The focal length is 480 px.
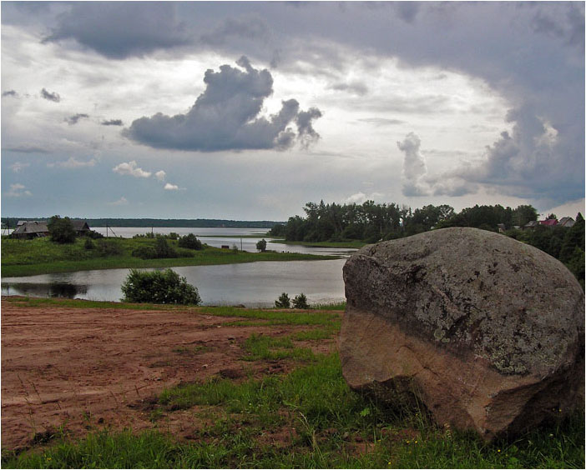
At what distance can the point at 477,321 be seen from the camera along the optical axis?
16.1 ft

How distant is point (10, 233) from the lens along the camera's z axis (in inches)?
2997

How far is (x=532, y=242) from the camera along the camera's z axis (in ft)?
130

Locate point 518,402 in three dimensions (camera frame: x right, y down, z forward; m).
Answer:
(2.22, 1.65, 4.68)

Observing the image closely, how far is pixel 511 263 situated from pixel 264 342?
20.2ft

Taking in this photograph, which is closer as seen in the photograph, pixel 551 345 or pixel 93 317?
pixel 551 345

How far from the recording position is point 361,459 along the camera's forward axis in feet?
15.2

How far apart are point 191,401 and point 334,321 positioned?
762cm

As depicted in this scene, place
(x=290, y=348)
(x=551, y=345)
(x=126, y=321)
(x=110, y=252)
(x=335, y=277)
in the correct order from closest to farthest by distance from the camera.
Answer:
(x=551, y=345)
(x=290, y=348)
(x=126, y=321)
(x=335, y=277)
(x=110, y=252)

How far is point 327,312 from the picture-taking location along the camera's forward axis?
52.9 ft

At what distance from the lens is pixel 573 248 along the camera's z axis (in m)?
35.9

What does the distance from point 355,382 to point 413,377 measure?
2.54ft

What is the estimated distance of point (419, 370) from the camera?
533 centimetres

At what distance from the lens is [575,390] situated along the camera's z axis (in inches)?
196

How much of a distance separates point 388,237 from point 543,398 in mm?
67107

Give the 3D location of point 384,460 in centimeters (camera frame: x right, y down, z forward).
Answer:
(89, 219, 462)

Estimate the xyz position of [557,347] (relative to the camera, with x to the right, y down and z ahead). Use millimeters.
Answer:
(2586, 1107, 4664)

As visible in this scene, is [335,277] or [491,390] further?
[335,277]

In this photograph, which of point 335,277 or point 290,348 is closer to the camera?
point 290,348

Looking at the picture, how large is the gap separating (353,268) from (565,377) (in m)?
2.57

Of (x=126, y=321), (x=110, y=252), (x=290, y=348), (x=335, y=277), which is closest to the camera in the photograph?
(x=290, y=348)

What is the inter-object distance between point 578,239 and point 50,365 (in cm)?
3688

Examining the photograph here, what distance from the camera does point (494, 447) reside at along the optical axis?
15.6 ft
